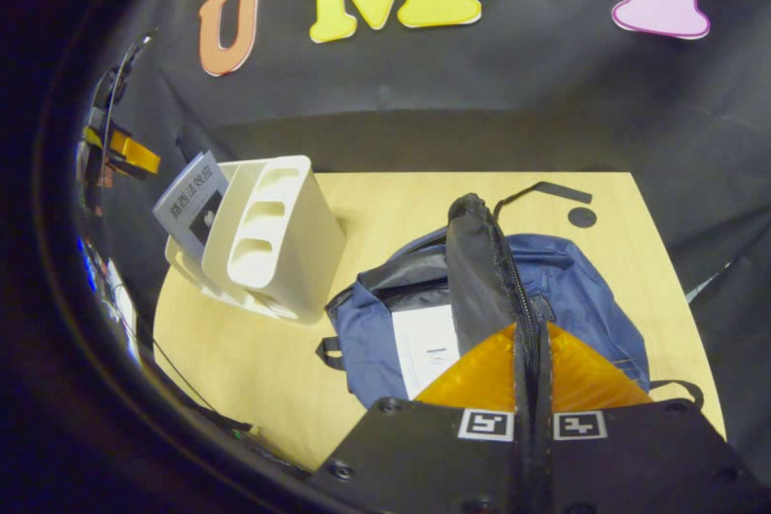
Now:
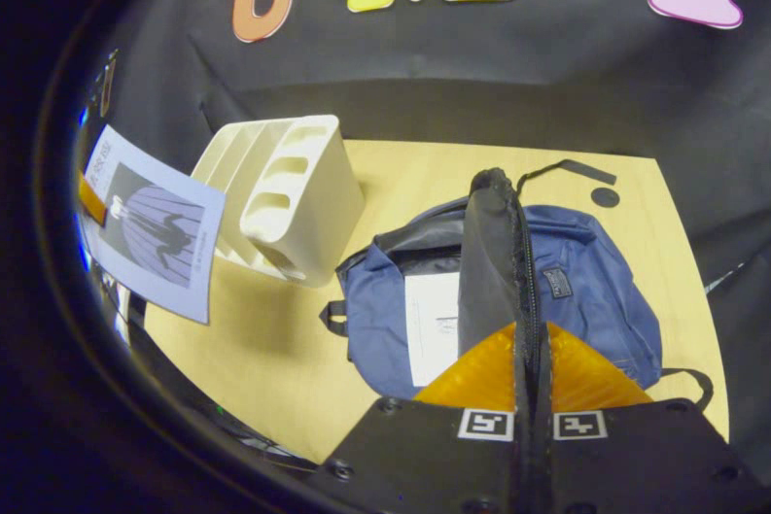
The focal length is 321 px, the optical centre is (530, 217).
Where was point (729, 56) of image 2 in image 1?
[699, 65]
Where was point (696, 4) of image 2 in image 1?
[662, 16]
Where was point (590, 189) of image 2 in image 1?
[567, 211]
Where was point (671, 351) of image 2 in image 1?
[657, 365]
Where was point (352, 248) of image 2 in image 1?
[338, 286]
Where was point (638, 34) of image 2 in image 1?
[604, 51]
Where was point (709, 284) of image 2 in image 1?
[692, 291]
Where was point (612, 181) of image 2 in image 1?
[588, 199]
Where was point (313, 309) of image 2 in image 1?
[309, 346]
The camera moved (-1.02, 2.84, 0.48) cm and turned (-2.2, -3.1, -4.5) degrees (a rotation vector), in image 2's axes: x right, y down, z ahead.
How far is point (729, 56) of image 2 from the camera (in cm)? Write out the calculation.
In image 1: (699, 65)
Lens distortion: too large to triangulate
Estimated depth ~ 42.2 cm
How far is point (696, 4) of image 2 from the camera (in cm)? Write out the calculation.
In image 1: (662, 16)
Lens distortion: too large to triangulate
Estimated depth ~ 36.2 cm
